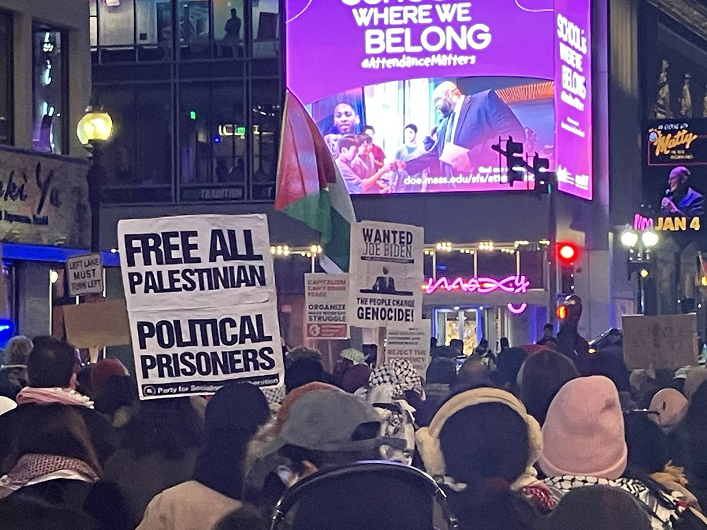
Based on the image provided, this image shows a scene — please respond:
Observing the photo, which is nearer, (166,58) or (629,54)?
(166,58)

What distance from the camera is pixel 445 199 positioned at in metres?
42.5

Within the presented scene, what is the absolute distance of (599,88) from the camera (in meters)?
47.5

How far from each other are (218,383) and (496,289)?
3484cm

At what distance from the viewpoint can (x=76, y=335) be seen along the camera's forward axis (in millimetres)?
11789

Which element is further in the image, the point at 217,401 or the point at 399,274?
the point at 399,274

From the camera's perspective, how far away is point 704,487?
7438 mm

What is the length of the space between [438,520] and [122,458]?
1.73m

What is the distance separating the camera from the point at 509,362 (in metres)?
11.9

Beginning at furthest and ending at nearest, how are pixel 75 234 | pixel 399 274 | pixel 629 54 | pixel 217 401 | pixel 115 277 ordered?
1. pixel 629 54
2. pixel 115 277
3. pixel 75 234
4. pixel 399 274
5. pixel 217 401

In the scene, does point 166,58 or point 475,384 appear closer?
point 475,384

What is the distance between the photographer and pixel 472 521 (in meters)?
6.10

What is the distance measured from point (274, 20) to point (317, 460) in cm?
3912

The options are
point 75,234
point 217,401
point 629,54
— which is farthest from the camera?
point 629,54

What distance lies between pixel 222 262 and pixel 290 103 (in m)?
6.35

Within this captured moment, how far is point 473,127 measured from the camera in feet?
137

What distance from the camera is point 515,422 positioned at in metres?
6.14

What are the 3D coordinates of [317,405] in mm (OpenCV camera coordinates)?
(-143, 562, 5734)

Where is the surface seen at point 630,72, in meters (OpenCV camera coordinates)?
(10.11, -7.04, 52.31)

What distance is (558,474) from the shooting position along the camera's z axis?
21.3 ft

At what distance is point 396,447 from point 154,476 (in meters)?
1.37

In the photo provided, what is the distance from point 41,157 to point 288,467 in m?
15.8

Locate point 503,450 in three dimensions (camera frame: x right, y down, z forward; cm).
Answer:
(64, 79, 610)
